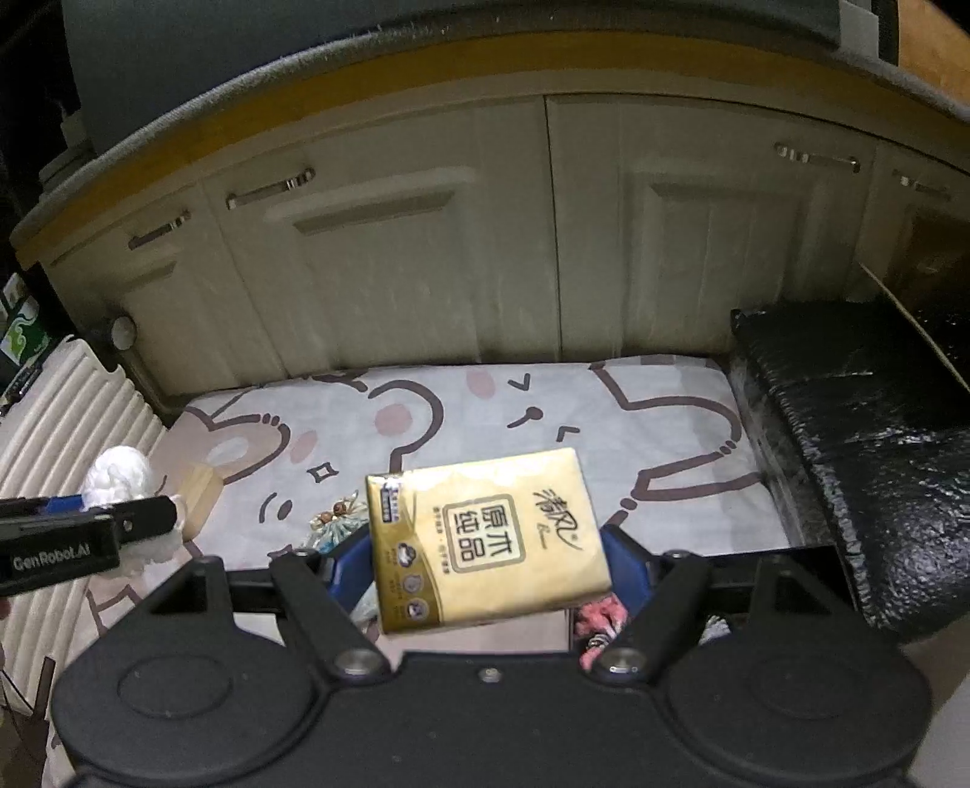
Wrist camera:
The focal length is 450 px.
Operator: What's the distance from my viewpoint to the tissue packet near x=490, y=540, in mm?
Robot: Around 121 mm
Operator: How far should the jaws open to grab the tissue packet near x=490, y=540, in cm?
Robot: Around 6.3 cm
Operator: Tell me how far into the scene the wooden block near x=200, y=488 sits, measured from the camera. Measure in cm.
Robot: Around 41.3 cm
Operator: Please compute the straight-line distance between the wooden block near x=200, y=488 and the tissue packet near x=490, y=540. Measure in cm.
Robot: Around 43.4 cm
